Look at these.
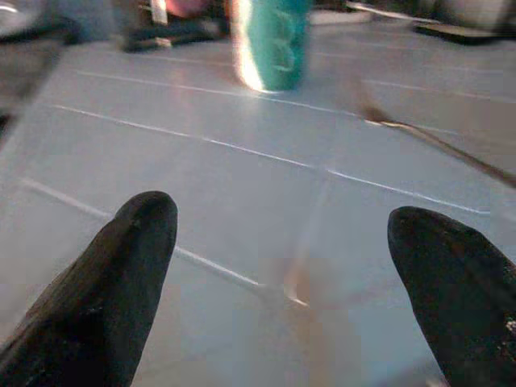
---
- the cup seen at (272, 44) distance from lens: 0.314 m
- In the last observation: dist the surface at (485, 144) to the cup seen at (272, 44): 0.200 m
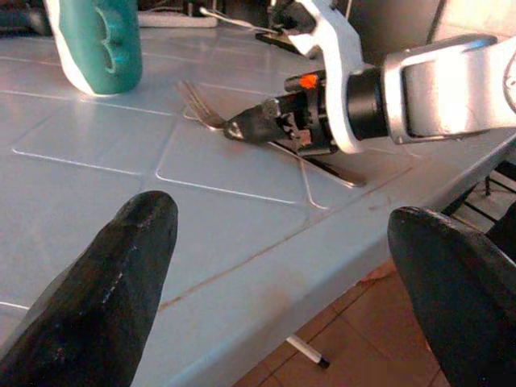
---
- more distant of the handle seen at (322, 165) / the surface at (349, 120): the handle seen at (322, 165)
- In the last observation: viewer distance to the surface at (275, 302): 0.163 m
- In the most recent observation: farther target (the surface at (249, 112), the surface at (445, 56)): the surface at (249, 112)
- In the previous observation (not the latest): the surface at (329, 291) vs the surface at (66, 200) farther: the surface at (66, 200)
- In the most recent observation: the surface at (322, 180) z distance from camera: 0.255 m
